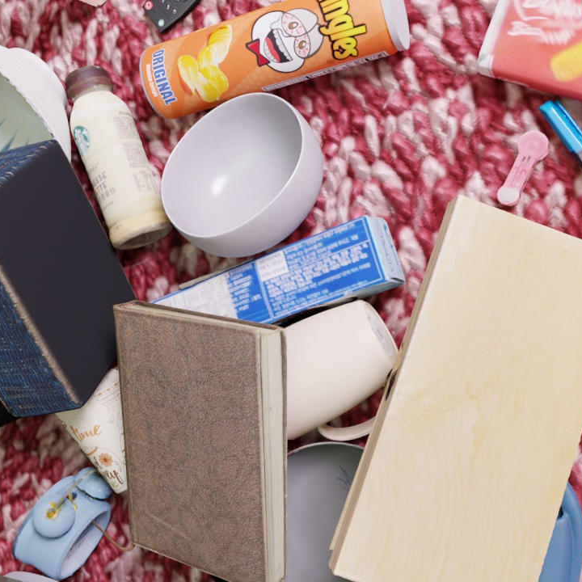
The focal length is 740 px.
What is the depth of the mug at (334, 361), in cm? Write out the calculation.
Endpoints: (363, 301), (289, 439)
True size: about 12.4 cm
Size in the image = sqrt((363 - 289)^2 + (439 - 301)^2) = 157 px
Depth = focal length * true size / size in the image = 740 * 12.4 / 157 = 58.4 cm
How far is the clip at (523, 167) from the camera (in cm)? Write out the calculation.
Endpoints: (539, 131), (508, 206)
True size: about 6.0 cm
Size in the image = sqrt((539 - 508)^2 + (206 - 131)^2) = 81 px
Depth = focal length * true size / size in the image = 740 * 6.0 / 81 = 54.8 cm
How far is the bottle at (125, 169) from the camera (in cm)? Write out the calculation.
Endpoints: (81, 67), (146, 246)
True size: about 17.0 cm
Size in the image = sqrt((146 - 81)^2 + (246 - 67)^2) = 190 px
Depth = focal length * true size / size in the image = 740 * 17.0 / 190 = 66.2 cm
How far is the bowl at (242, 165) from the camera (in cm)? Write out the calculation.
Endpoints: (241, 95), (241, 256)
True size: about 13.0 cm
Size in the image = 256 - 95 = 161 px
Depth = focal length * true size / size in the image = 740 * 13.0 / 161 = 59.8 cm
